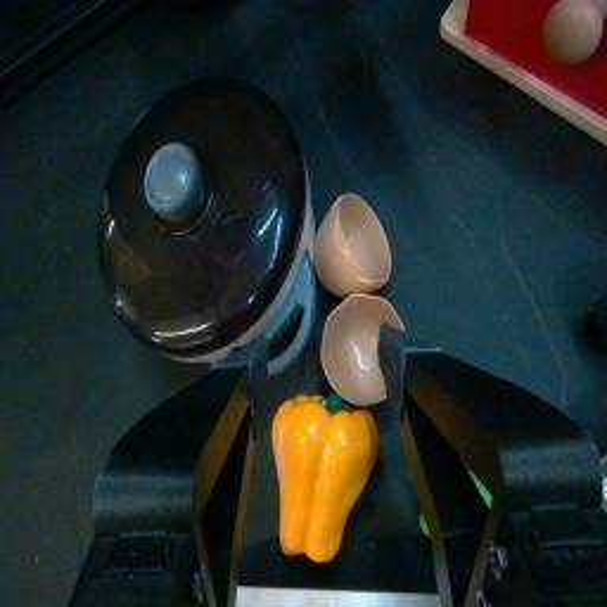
<question>depth from camera for the spot at pixel (546,470)
Answer in centimeters.</question>
<answer>The spot at pixel (546,470) sits about 7.0 centimetres away.</answer>
<question>The spot at pixel (176,570) — depth in centimeters?</question>
<answer>I'd estimate 6.6 centimetres.</answer>
<question>Report the depth value at the spot at pixel (553,492). Answer in centimeters.</question>
<answer>The spot at pixel (553,492) sits about 7.0 centimetres away.</answer>
<question>Find the depth of the spot at pixel (525,480). Answer in centimeters.</question>
<answer>Looks like 7.0 centimetres.</answer>
<question>what is distance between the spot at pixel (553,492) and the spot at pixel (525,480)
Answer in centimeters.</question>
<answer>Best guess: 0.6 centimetres.</answer>
<question>What is the depth value of the spot at pixel (188,473) in centimeters?</question>
<answer>7.1 centimetres, roughly.</answer>
